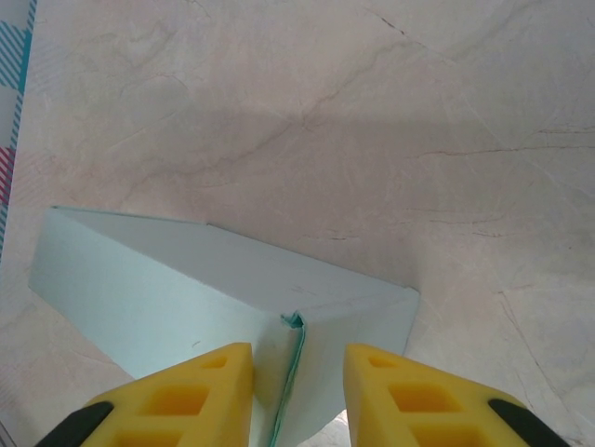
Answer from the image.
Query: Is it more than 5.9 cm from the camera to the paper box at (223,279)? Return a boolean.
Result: true
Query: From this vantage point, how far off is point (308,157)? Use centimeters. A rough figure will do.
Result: roughly 21 cm
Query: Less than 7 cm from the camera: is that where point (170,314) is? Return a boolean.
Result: false
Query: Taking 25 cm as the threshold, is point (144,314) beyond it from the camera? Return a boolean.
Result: false
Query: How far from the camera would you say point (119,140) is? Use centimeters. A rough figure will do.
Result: roughly 34 cm
